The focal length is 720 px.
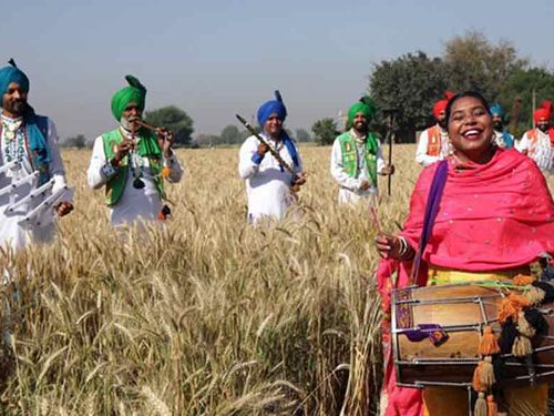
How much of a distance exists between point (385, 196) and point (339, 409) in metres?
3.71

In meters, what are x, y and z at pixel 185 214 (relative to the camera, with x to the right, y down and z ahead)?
(-0.59, 0.04, 4.64)

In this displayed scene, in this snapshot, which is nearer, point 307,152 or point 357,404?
point 357,404

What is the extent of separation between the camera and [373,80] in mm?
64208

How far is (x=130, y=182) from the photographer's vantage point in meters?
4.73

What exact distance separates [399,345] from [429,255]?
0.50 m

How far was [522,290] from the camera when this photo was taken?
229 centimetres

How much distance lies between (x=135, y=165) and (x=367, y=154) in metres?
2.74

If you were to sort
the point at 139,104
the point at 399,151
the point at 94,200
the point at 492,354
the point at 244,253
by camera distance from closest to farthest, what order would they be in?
the point at 492,354 < the point at 244,253 < the point at 139,104 < the point at 94,200 < the point at 399,151

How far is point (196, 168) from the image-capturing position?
2060 cm

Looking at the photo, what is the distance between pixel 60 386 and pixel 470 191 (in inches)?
61.8

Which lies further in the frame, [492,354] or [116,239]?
[116,239]

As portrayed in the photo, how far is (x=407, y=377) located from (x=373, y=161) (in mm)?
4677

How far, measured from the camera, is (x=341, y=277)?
9.41ft

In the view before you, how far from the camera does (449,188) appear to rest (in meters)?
2.68

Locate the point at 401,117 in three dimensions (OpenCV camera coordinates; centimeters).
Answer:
(1032, -752, 5966)

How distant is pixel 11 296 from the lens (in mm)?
2715

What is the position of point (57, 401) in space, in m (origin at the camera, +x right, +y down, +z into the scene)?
(-0.65, 0.57, 2.12)

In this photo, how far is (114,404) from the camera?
7.19 feet

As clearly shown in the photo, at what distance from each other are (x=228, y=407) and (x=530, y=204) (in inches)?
51.4

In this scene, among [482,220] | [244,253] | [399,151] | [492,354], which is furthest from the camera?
[399,151]

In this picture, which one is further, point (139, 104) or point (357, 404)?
point (139, 104)

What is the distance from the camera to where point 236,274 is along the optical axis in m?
2.78
